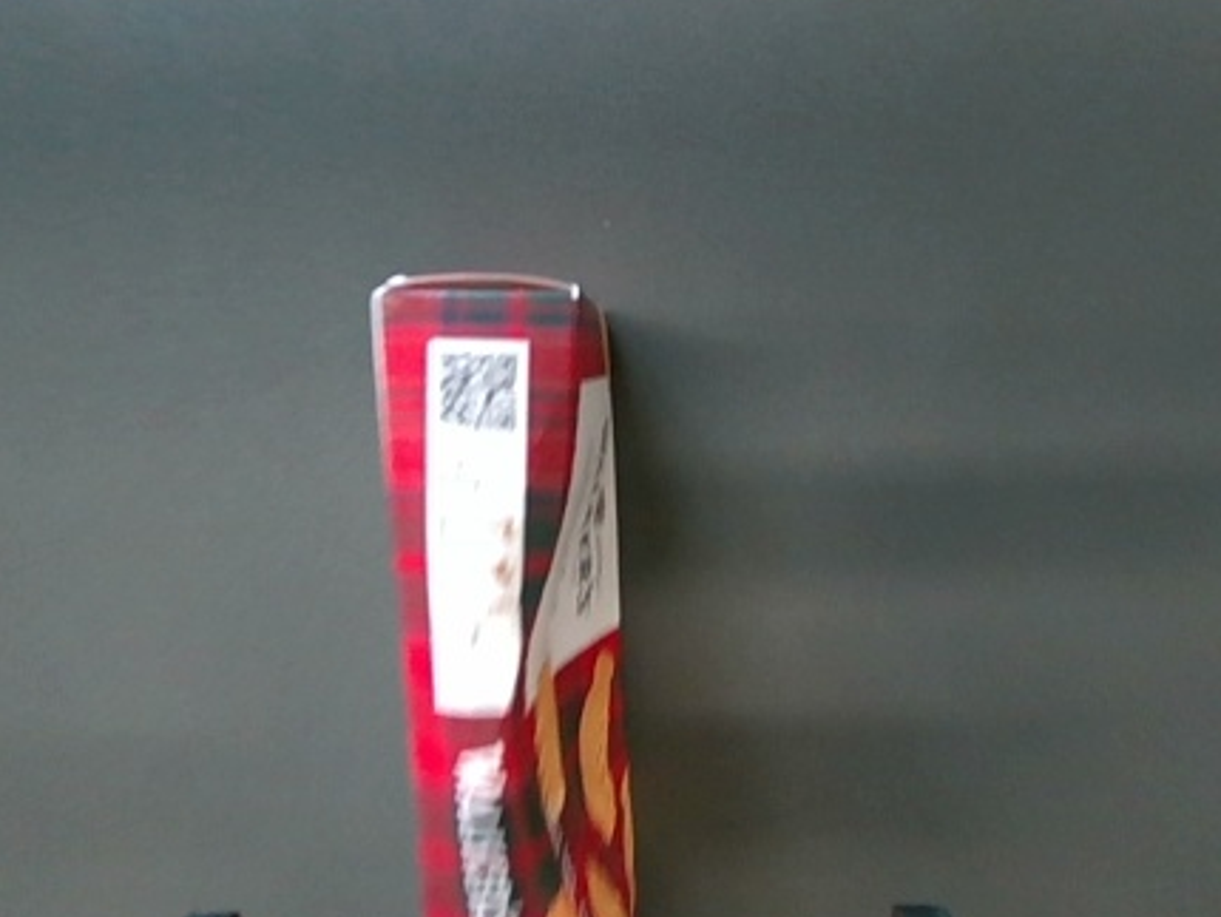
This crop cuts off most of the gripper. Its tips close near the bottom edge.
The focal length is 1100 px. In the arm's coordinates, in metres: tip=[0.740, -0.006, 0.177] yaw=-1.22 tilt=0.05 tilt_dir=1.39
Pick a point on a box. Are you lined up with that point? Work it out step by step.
Box: pixel (492, 364)
Spot straight below the gripper: (619, 672)
Gap right in the image ≈ -0.018 m
Gap up in the image ≈ 0.083 m
Image right, in the arm's axes = (cos(yaw), sin(yaw)) = (cos(-1.22), sin(-1.22)) = (0.344, -0.939)
Image up, in the arm's axes = (-sin(yaw), cos(yaw)) = (0.939, 0.344)
Move = gap right × image right + gap up × image up = -0.018 × (0.344, -0.939) + 0.083 × (0.939, 0.344) = (0.072, 0.045) m
Goal = tip + move = (0.740, -0.006) + (0.072, 0.045) = (0.812, 0.039) m
Length of the move = √(0.072² + 0.045²) = 0.085 m
Lined up (within 0.02 m)? 0.085 ≥ 0.02, so no
